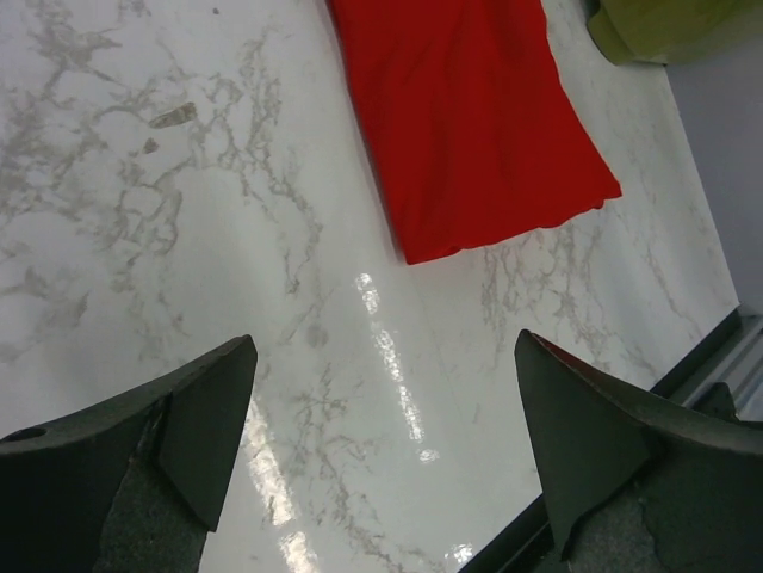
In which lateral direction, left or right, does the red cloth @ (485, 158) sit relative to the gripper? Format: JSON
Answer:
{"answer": "right"}
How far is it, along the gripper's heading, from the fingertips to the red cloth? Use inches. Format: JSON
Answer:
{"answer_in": 6.7}
